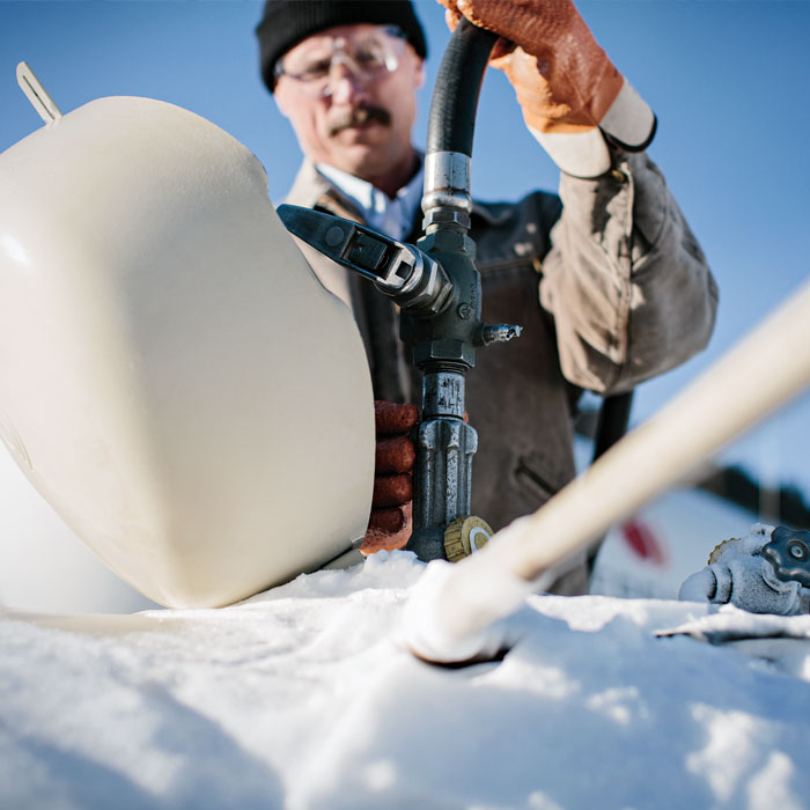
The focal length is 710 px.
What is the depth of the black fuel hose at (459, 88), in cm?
70.8
